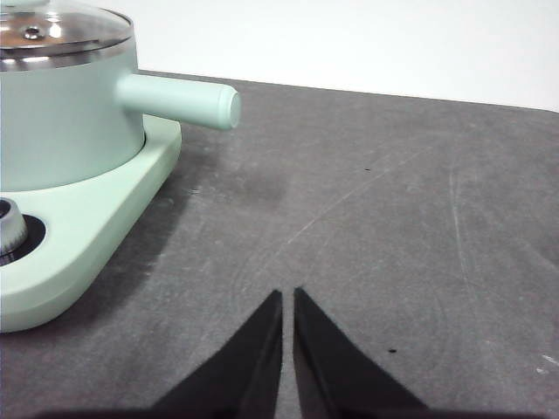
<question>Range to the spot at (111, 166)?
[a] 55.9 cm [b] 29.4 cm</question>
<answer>[b] 29.4 cm</answer>
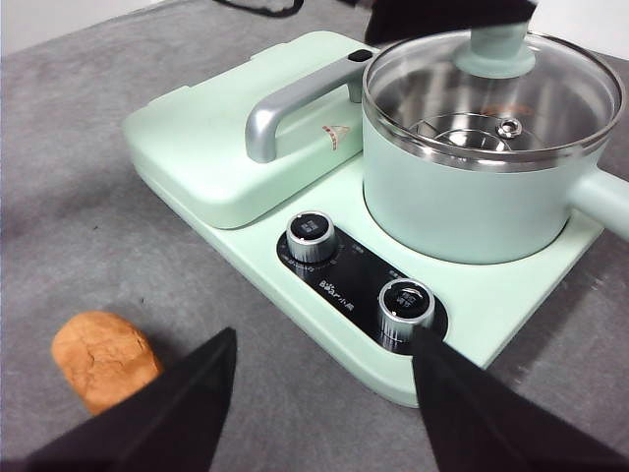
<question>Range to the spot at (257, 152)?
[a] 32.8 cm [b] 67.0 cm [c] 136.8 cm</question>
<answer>[a] 32.8 cm</answer>
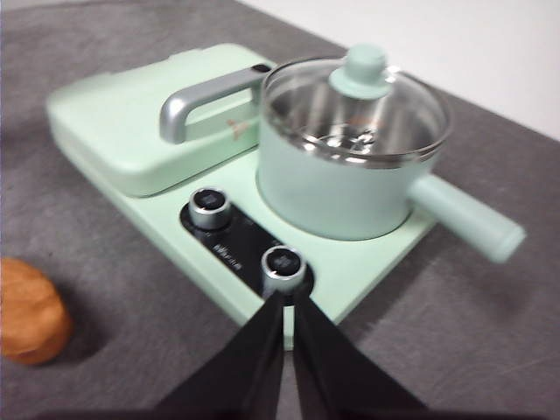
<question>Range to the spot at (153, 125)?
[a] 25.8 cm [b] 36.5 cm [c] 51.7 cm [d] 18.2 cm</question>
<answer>[b] 36.5 cm</answer>
